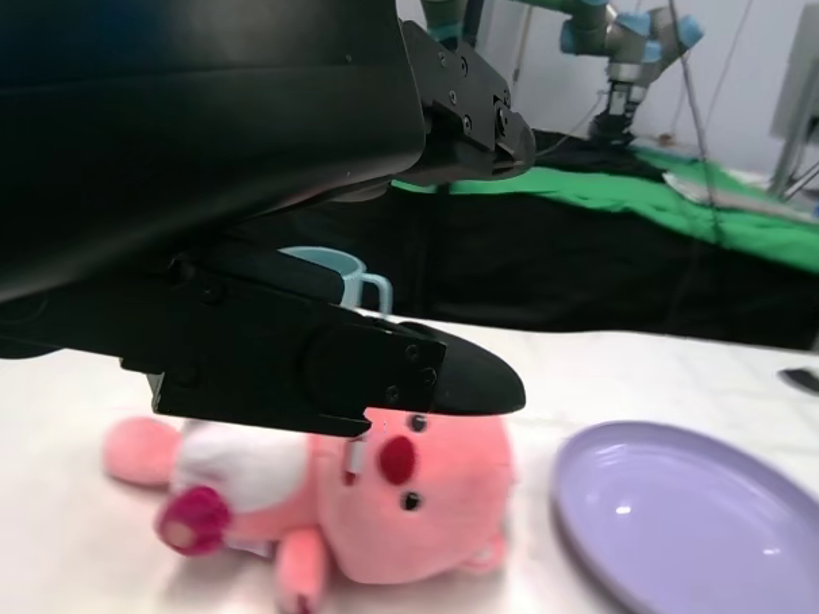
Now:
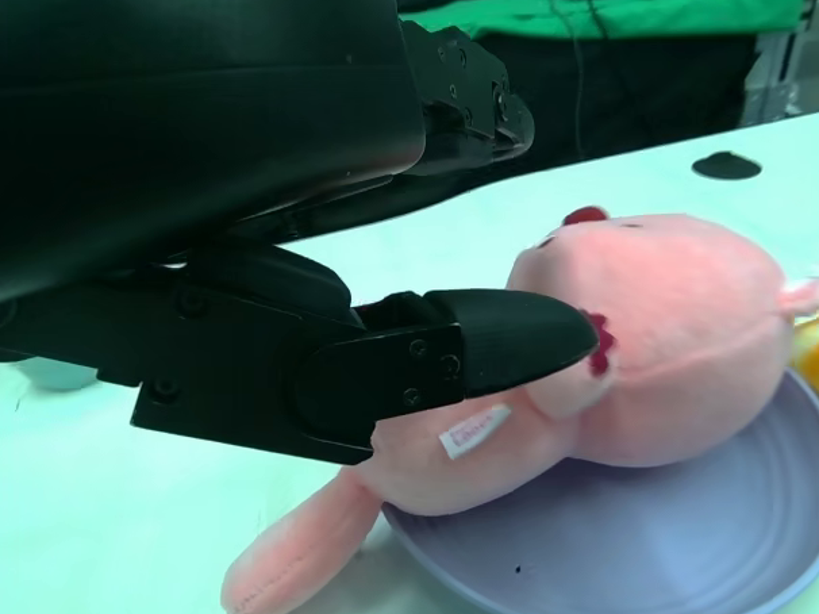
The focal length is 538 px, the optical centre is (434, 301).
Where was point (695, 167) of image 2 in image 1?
[778, 374]
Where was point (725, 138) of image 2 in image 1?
[806, 359]
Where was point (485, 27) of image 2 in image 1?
[628, 207]
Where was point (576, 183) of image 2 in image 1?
[682, 354]
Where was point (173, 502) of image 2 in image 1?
hidden
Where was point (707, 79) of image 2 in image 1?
[792, 303]
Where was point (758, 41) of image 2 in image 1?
out of view
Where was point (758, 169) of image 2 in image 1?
out of view
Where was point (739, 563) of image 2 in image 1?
out of view
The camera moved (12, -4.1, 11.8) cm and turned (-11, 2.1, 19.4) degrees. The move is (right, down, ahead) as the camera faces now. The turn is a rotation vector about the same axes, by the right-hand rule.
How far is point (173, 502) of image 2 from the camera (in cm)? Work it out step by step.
Match in image 1: hidden, so can't triangulate
Depth by eye ≈ 27.1 cm
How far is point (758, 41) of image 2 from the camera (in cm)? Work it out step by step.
Match in image 1: out of view, so can't triangulate
Depth by eye ≈ 79.8 cm
